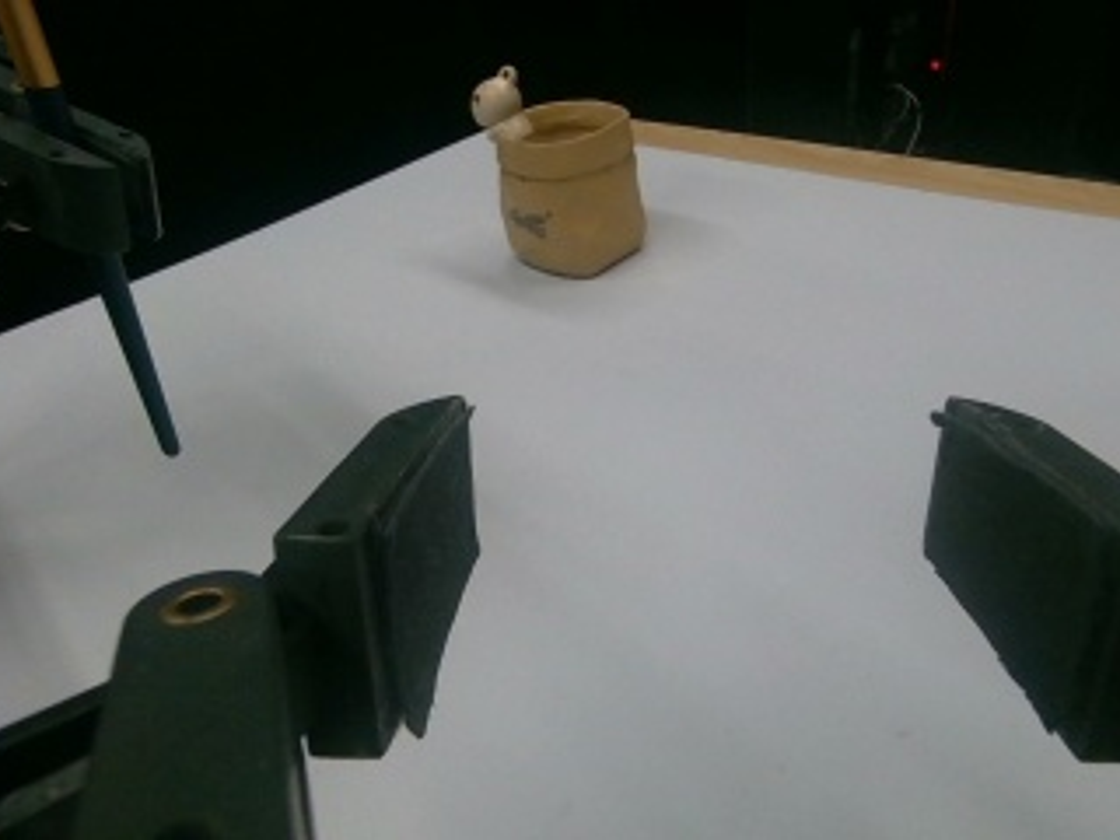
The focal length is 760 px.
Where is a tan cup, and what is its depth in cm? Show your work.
Position in the image: (572, 201)
Edges: (501, 200), (636, 180)
Apparent span = sqrt((636 - 501)**2 + (200 - 180)**2) = 136 px
Real span ~ 7.5 cm
Depth = focal length * real span / apparent span = 760 * 7.5 / 136 = 41.9 cm
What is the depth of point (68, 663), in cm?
25.3
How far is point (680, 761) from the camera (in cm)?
19.9
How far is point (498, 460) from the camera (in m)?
0.31
